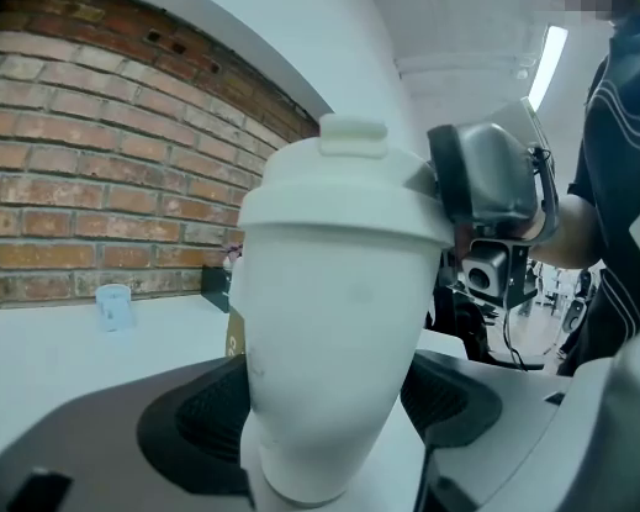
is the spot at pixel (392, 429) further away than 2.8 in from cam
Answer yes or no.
Yes.
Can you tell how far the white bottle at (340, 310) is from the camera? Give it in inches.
It's about 1.8 in away.
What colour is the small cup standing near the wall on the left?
Pale blue
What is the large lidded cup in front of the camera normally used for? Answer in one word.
Drinking
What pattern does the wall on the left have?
It has rows of bricks with pale mortar lines between them.
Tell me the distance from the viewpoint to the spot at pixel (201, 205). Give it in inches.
Looks like 16.3 in.
